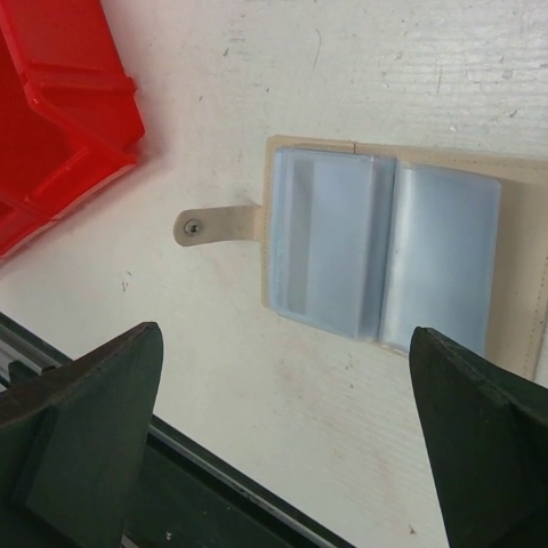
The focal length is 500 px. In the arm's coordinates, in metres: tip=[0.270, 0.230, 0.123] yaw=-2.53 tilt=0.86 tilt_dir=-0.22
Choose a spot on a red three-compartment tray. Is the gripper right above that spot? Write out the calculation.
Red three-compartment tray: at (0, 128)
Going straight down, the gripper lands at: (430, 261)
Error right in the image ≈ -0.328 m
Error up in the image ≈ 0.062 m
Image right, in the arm's axes = (cos(yaw), sin(yaw)) = (cos(-2.53), sin(-2.53)) = (-0.819, -0.574)
Image up, in the arm's axes = (-sin(yaw), cos(yaw)) = (0.574, -0.819)
Move = error right × image right + error up × image up = -0.328 × (-0.819, -0.574) + 0.062 × (0.574, -0.819) = (0.304, 0.137) m
Goal = tip + move = (0.270, 0.230) + (0.304, 0.137) = (0.574, 0.367) m
Length of the move = √(0.304² + 0.137²) = 0.333 m
Lined up (within 0.02 m)? 0.333 ≥ 0.02, so no
